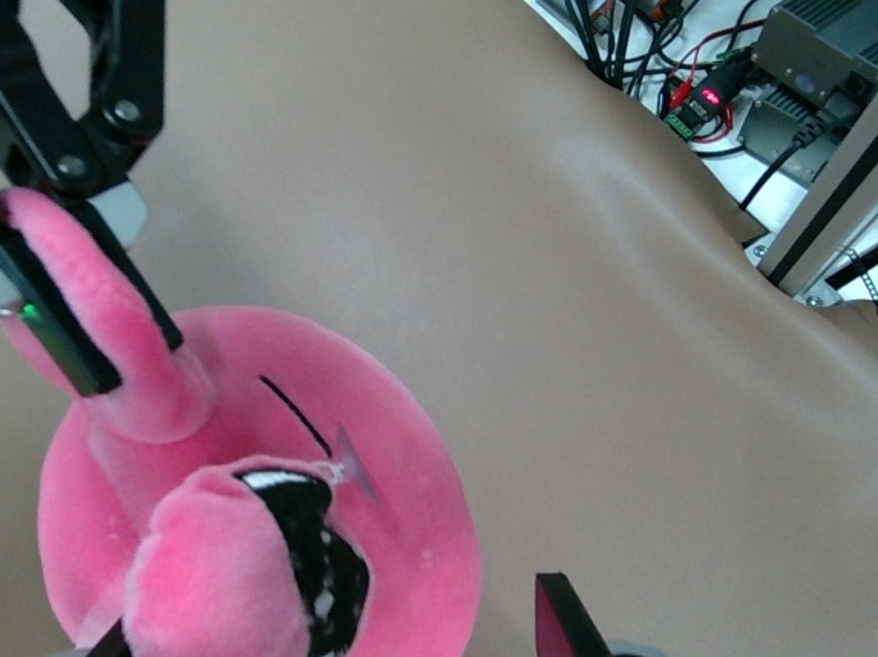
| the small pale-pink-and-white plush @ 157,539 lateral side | left |
